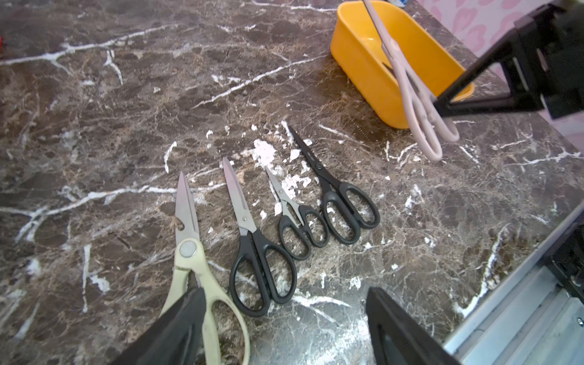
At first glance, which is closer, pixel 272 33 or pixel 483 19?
pixel 272 33

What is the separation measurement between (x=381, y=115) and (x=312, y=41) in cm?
20.5

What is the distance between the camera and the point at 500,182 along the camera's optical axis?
1.116ft

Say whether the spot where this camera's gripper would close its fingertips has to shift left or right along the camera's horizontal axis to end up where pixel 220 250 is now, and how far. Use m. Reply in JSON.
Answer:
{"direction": "left", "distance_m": 0.068}

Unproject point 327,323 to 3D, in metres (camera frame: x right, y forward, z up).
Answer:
(0.043, 0.206, -0.134)

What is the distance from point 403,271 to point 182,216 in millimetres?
261

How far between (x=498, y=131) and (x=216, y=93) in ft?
1.741

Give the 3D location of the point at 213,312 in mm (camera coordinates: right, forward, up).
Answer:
(-67, 191, -115)

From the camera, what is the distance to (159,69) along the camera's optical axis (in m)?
0.305

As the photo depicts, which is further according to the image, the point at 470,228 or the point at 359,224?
the point at 470,228

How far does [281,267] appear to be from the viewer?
0.722 feet

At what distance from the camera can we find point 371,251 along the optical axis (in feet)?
0.809

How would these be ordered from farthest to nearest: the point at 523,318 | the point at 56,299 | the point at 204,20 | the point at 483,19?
the point at 483,19 → the point at 204,20 → the point at 523,318 → the point at 56,299

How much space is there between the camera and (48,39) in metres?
0.291

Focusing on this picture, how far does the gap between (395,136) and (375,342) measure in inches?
12.55

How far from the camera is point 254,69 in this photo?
1.127 ft

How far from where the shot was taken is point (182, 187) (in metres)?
0.232

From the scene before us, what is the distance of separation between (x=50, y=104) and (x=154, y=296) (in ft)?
0.849

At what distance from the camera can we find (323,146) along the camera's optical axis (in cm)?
30.1

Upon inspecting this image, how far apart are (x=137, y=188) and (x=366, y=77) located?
1.176ft

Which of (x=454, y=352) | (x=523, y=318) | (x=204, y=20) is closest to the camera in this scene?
(x=454, y=352)

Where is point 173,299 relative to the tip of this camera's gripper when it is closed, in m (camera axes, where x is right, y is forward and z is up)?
(-0.099, 0.085, -0.047)

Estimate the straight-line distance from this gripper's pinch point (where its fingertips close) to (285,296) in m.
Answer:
0.118

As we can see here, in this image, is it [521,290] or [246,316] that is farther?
[521,290]

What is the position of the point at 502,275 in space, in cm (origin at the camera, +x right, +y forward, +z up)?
(28.4, 26.6, -11.5)

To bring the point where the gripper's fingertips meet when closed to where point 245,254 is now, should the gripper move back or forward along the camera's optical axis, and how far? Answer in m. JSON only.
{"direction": "forward", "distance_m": 0.115}

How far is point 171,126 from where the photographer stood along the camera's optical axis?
26.7 centimetres
